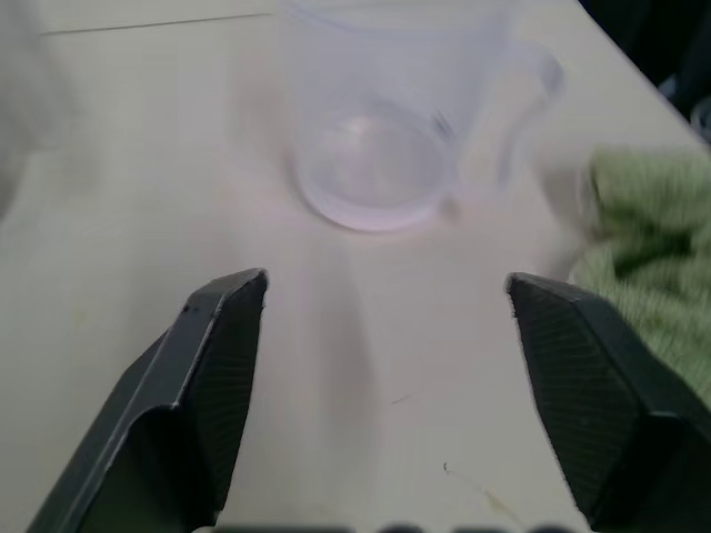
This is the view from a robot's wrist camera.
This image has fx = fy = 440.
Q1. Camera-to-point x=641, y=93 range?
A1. Approximately 10.7 in.

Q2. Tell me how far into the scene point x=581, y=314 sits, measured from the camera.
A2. That's 2.8 in.

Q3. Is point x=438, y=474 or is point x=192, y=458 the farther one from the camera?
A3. Point x=438, y=474 is deeper.

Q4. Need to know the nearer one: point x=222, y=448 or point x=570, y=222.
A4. Point x=222, y=448 is the nearer one.

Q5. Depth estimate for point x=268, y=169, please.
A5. It's about 9.2 in away.

